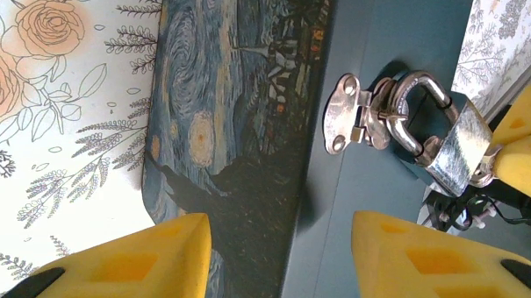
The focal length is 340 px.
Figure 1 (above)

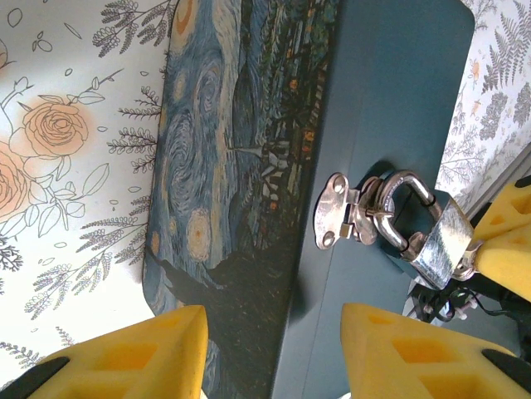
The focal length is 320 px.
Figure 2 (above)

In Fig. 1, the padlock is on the right.
